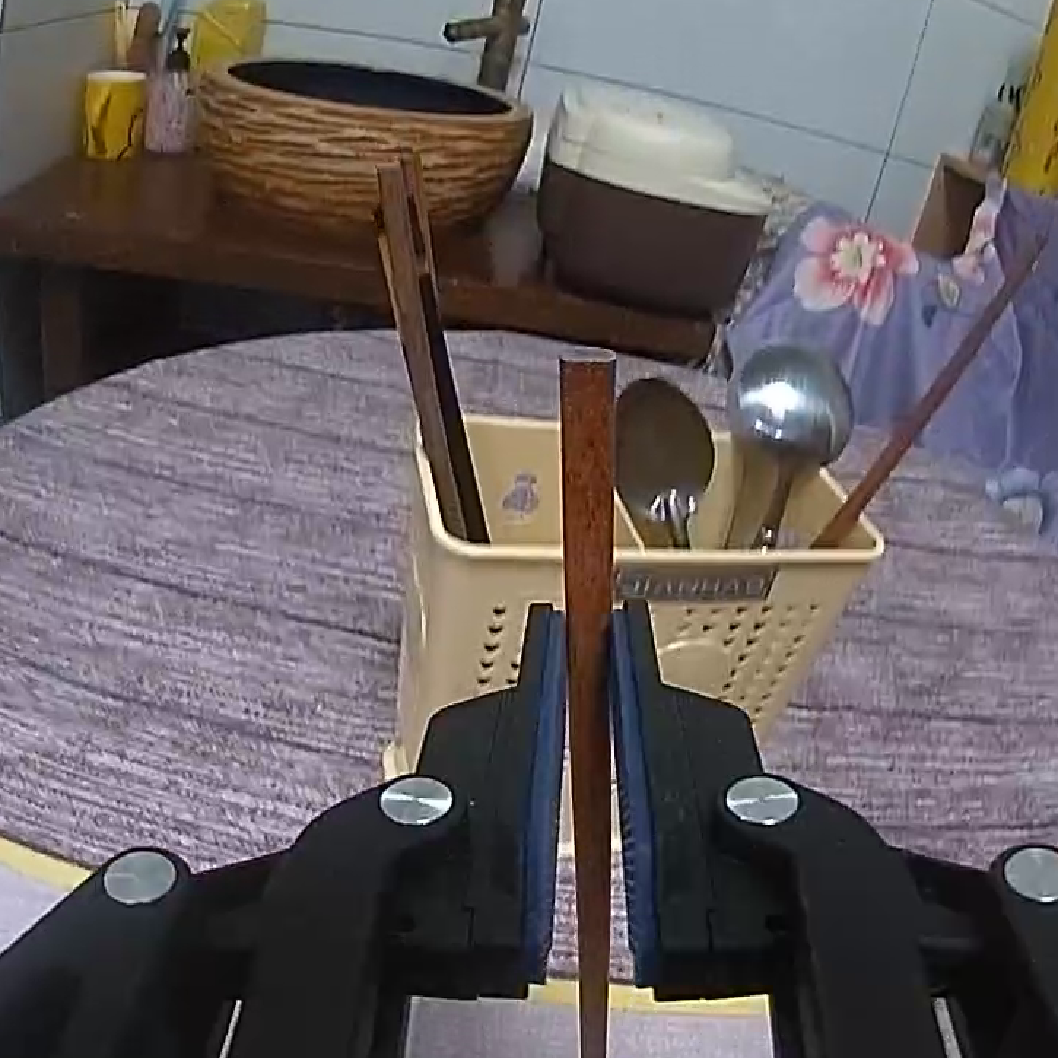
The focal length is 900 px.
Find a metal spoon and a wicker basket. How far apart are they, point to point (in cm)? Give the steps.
Metal spoon: pixel (785, 404), depth ≈ 31.3 cm
Wicker basket: pixel (291, 155), depth ≈ 82.0 cm
Offset in the image plane ≈ 43.4 cm
Depth offset = 82.0 - 31.3 = 50.7 cm
Straight-line distance = √(offset in the image plane² + depth offset²) = √(43.4² + 50.7²) = 66.7 cm
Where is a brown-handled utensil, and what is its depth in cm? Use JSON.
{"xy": [590, 378], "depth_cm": 10.9}
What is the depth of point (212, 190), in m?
0.944
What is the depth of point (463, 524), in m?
0.263
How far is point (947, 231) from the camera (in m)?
1.367
